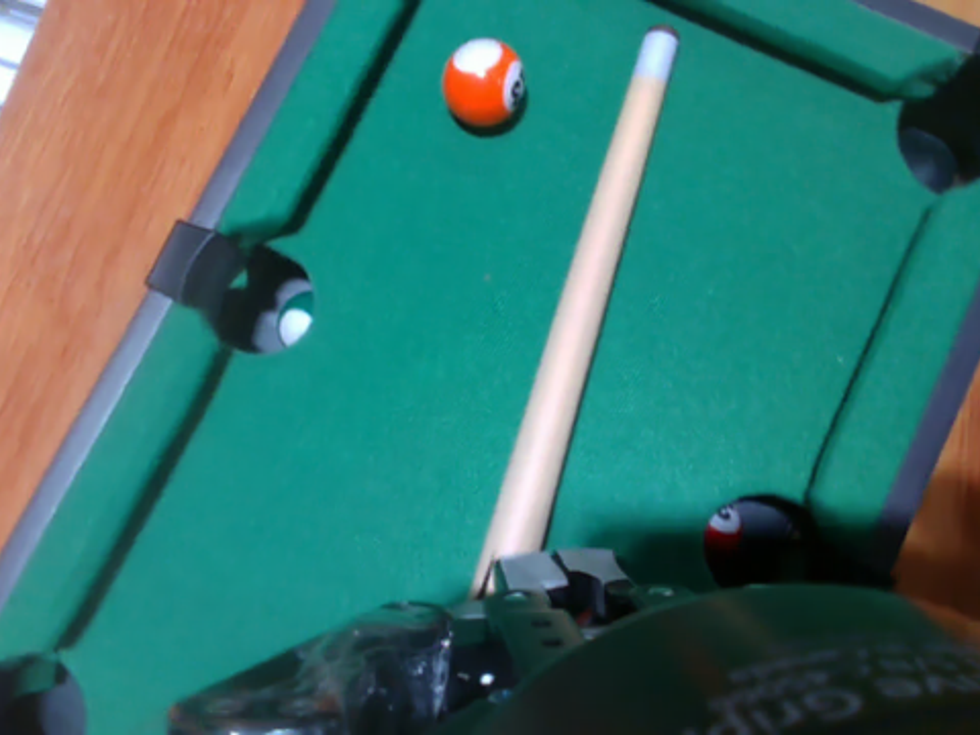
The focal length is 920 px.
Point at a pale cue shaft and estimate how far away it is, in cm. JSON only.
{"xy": [521, 517], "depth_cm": 26.1}
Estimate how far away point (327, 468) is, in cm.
28.8
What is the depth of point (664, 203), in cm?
29.6
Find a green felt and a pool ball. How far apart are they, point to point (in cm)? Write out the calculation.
Green felt: at (282, 497), depth: about 28.7 cm
Pool ball: at (486, 70), depth: about 28.0 cm
Offset across the image: about 14.4 cm
Depth offset = 28.7 - 28.0 = 0.7 cm
Straight-line distance = sqrt(offset across the image^2 + depth offset^2) = sqrt(14.4^2 + 0.7^2) = 14.4 cm
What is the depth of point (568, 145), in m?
0.30
